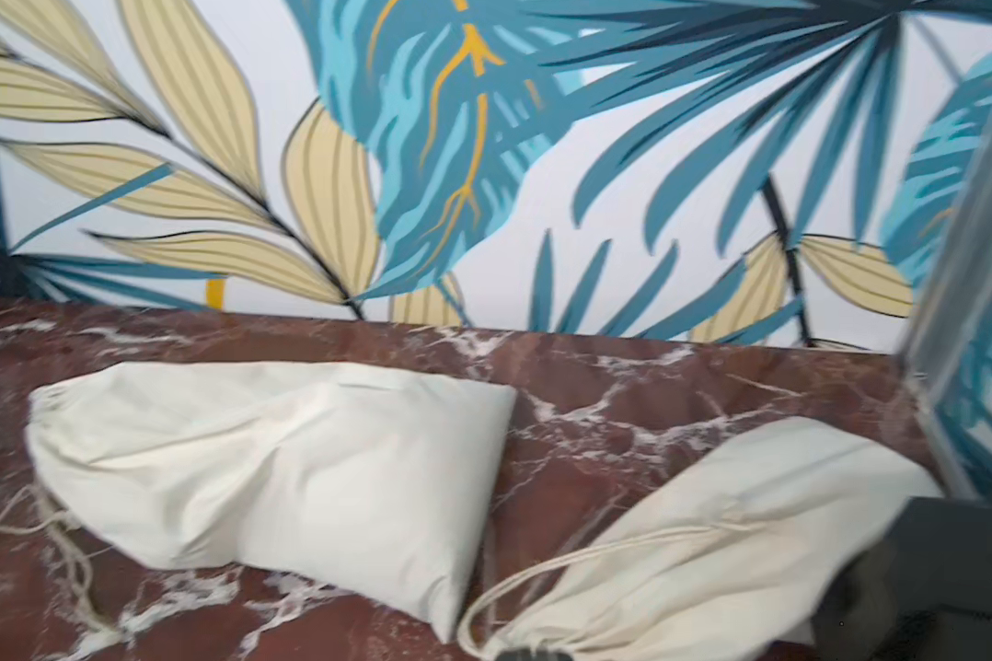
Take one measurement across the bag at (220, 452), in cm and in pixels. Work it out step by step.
Physical size ~ 27.7 cm
Endpoints: (31, 407), (486, 516)
Apparent size = sqrt((486 - 31)**2 + (516 - 407)**2) = 468 px
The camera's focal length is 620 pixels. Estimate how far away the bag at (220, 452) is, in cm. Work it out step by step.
Distance from the camera = focal length * physical size / apparent size = 620 * 27.7 / 468 = 36.7 cm
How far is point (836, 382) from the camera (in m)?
0.54
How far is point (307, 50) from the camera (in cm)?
48.6
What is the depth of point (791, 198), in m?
0.52
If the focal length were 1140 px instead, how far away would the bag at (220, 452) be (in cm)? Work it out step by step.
Distance from the camera = focal length * physical size / apparent size = 1140 * 27.7 / 468 = 67.5 cm
